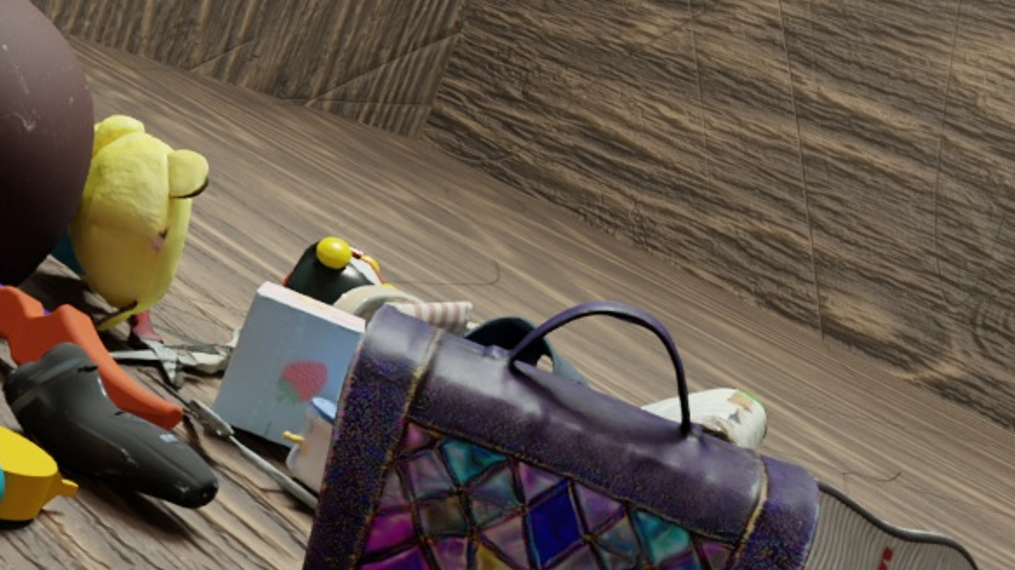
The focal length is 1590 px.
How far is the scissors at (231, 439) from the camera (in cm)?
101.2
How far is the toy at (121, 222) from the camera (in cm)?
120.4
